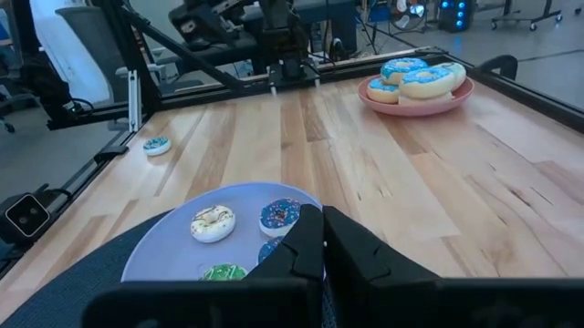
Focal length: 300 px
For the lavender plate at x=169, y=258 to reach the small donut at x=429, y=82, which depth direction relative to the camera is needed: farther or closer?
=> Farther.
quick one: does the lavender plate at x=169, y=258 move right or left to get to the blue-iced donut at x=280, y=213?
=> Right.
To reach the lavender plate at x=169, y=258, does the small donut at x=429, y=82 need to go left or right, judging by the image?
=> Left.
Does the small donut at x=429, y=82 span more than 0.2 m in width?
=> No.
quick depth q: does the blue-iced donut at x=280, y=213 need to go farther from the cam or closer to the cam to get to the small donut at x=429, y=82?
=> Farther.
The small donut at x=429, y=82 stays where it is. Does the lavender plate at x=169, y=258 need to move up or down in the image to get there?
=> Up.
